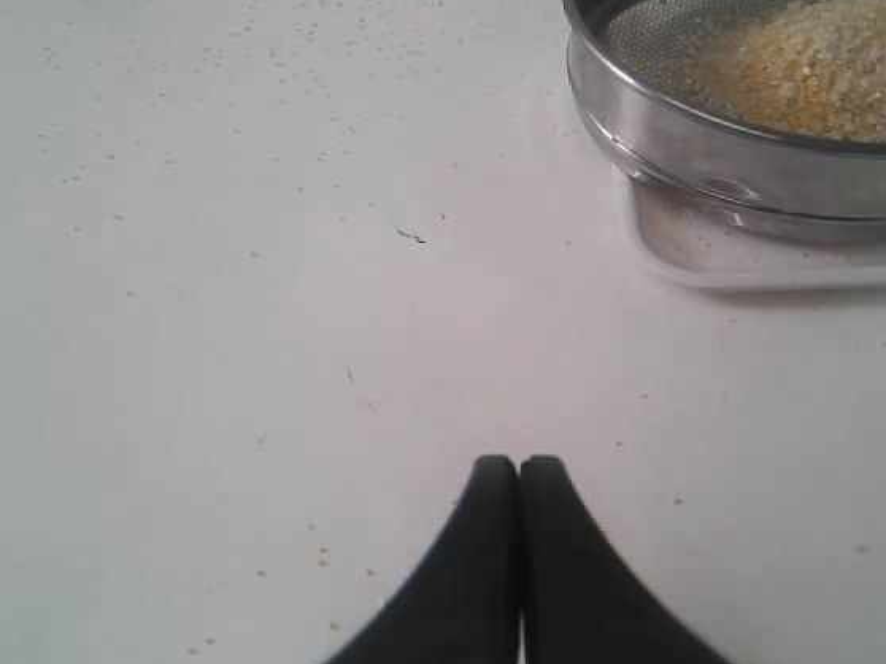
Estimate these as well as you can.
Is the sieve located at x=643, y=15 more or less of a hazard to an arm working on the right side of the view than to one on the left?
more

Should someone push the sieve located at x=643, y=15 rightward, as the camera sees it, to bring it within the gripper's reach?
no

